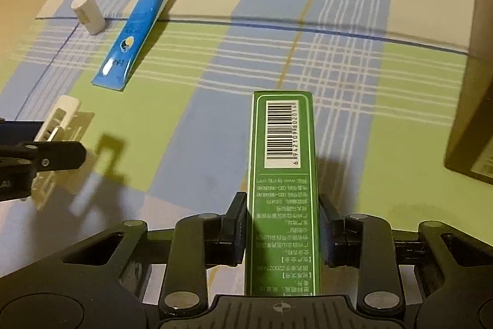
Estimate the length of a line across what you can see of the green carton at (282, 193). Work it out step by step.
Actual size ≈ 2.7 cm
Opposite edges: (247, 192), (317, 194)
Size in pixels = √((317 − 247)² + (194 − 192)²) = 70 px
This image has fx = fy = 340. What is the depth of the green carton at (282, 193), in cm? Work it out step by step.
Depth = focal length × actual size / size in pixels = 340 × 2.7 / 70 = 13.1 cm
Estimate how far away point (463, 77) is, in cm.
24.6
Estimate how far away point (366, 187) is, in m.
0.215
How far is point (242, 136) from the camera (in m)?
0.250
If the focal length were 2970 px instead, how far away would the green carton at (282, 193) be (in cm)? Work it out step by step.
Depth = focal length × actual size / size in pixels = 2970 × 2.7 / 70 = 114.6 cm
